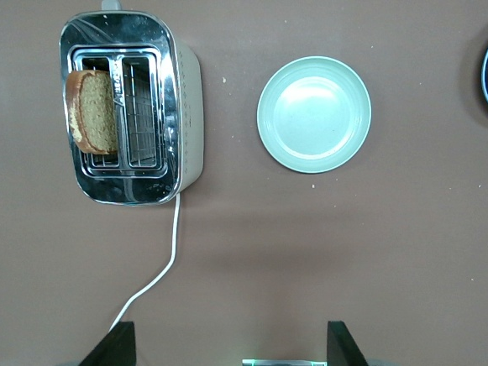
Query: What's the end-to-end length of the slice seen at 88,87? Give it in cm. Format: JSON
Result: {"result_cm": 10.0}
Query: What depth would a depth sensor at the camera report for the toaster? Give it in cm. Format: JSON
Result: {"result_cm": 40.9}
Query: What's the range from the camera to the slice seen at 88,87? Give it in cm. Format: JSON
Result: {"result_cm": 39.7}
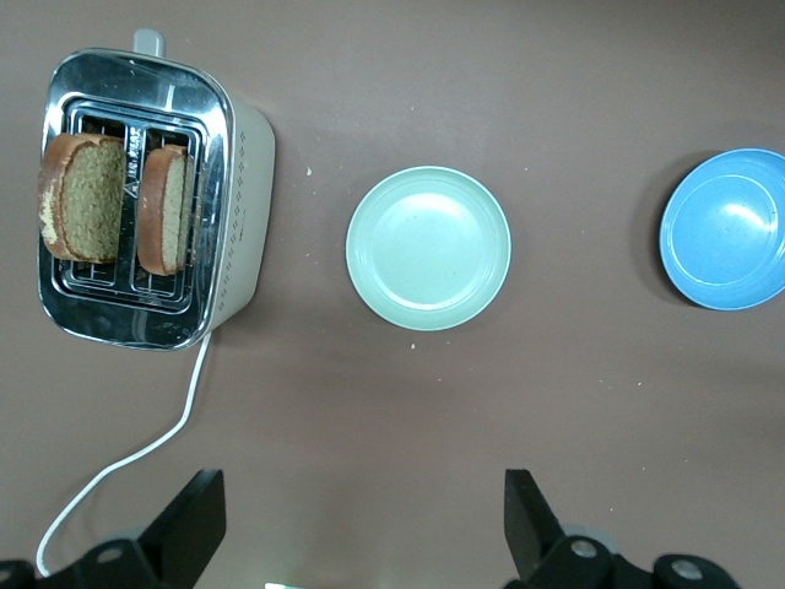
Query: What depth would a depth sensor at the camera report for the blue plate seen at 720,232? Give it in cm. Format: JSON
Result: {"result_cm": 59.9}
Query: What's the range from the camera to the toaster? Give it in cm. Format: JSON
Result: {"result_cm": 38.0}
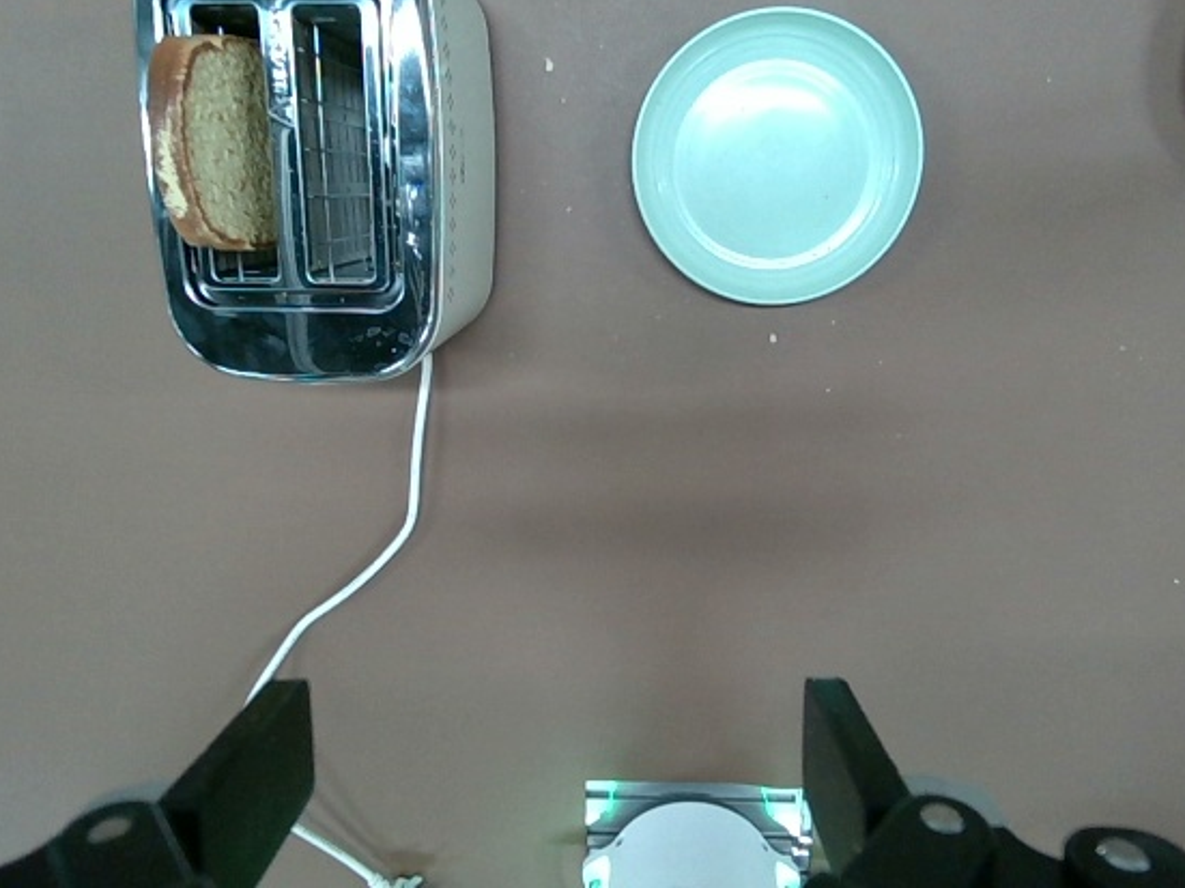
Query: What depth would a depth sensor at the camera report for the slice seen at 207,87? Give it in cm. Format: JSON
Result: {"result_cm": 39.8}
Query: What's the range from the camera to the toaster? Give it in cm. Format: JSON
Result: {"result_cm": 41.1}
